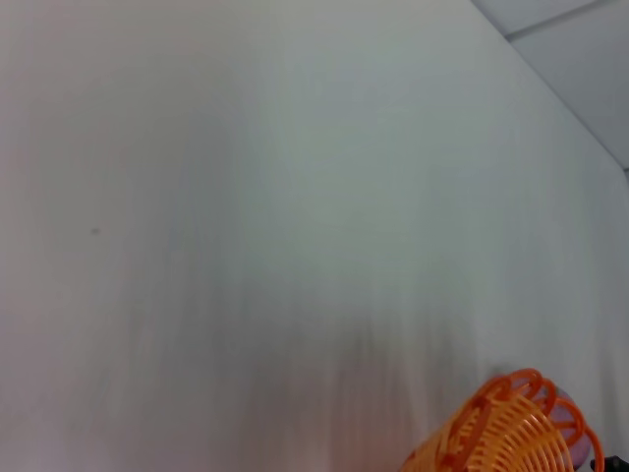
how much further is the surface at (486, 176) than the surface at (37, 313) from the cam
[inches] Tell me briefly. 9.8 in behind.
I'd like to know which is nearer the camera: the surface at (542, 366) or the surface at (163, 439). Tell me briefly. The surface at (163, 439) sits closer.
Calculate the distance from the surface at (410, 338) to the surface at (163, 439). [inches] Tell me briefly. I'd say 6.0 in.
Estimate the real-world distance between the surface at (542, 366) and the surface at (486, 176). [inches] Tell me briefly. Just about 5.6 in.
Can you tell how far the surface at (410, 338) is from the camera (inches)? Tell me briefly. About 12.0 in.
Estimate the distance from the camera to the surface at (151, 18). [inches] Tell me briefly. 8.3 in from the camera.
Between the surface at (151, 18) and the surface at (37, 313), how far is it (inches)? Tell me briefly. Somewhere around 4.3 in.
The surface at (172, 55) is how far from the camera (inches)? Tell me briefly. About 8.5 in from the camera.
